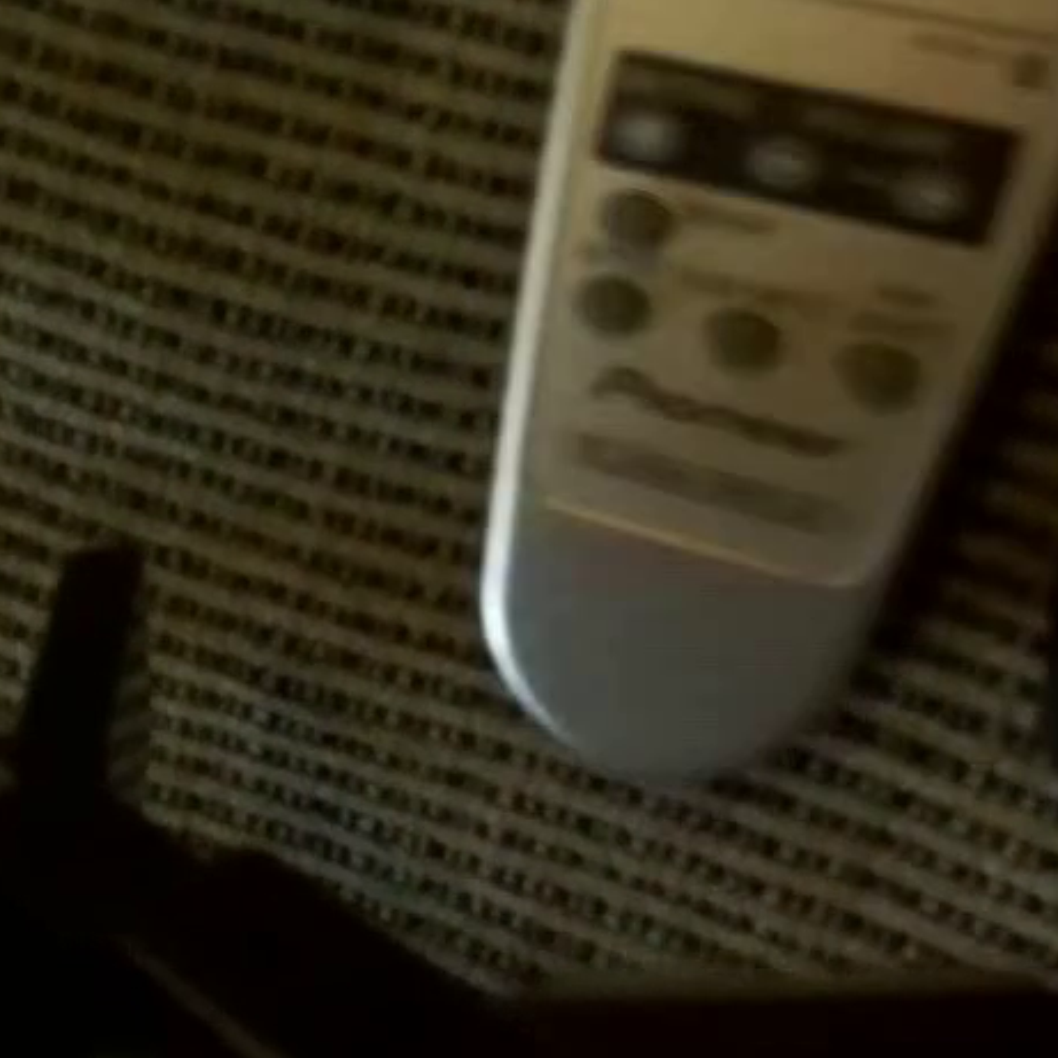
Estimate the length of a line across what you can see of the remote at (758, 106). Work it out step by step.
Physical size ≈ 4.3 cm
Endpoints: (568, 43), (1056, 206)
Size in pixels = √((1056 - 568)² + (206 - 43)²) = 515 px
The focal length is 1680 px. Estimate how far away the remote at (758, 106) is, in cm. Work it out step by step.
Distance = focal length · physical size / size in pixels = 1680 · 4.3 / 515 = 14.0 cm
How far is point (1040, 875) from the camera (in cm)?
16.5
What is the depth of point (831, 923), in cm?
17.5
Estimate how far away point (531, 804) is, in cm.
18.4
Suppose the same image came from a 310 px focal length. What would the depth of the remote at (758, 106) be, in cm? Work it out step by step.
Distance = focal length · physical size / size in pixels = 310 · 4.3 / 515 = 2.6 cm
